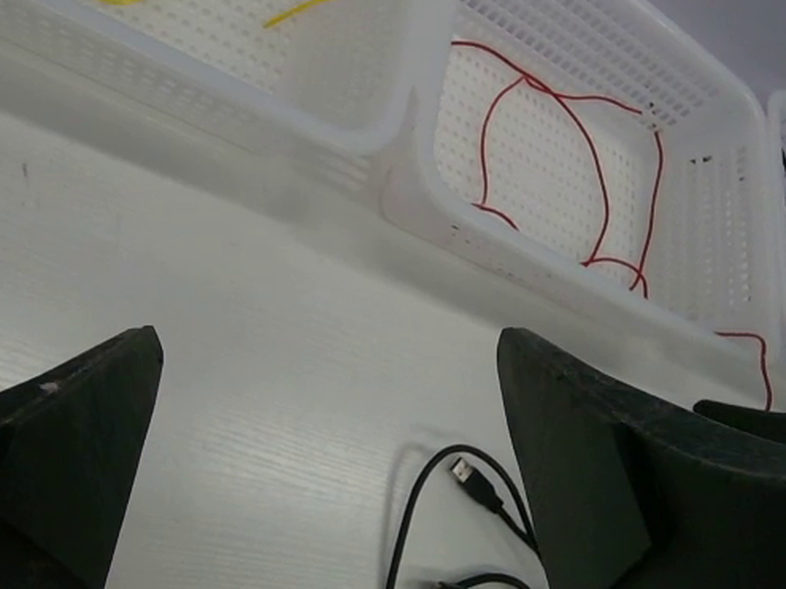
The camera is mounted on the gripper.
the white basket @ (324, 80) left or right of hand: left
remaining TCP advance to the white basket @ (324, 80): 0.264 m
